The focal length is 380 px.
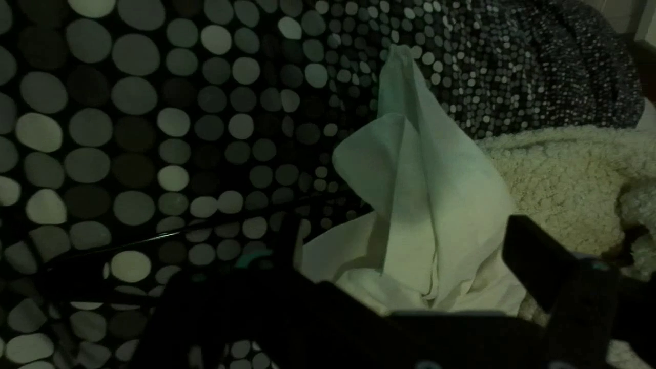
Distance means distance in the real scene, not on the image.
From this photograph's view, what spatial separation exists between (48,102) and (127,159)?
65 millimetres

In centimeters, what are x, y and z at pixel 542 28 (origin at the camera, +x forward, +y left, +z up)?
(51.3, -28.9, 21.5)

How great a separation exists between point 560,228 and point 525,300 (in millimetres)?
100

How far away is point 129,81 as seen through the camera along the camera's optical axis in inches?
11.48

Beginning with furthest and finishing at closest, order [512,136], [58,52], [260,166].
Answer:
1. [512,136]
2. [260,166]
3. [58,52]

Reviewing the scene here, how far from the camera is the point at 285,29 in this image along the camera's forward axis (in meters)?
0.340

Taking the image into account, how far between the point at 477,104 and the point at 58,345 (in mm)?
482

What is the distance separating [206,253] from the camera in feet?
1.095

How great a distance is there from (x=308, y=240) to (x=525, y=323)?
0.291m

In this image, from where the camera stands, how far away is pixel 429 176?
1.088 ft

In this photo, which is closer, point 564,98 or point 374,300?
point 374,300

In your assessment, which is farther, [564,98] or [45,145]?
[564,98]

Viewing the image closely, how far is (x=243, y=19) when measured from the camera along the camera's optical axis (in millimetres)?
319

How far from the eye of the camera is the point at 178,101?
12.14 inches

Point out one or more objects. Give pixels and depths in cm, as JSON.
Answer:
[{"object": "cloth pillow case", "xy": [427, 205], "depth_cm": 33.8}, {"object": "fleece", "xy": [564, 182], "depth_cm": 41.8}]

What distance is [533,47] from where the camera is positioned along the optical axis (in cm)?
50.0

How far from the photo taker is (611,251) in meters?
0.449

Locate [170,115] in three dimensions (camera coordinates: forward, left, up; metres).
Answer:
(0.307, 0.131, 0.058)
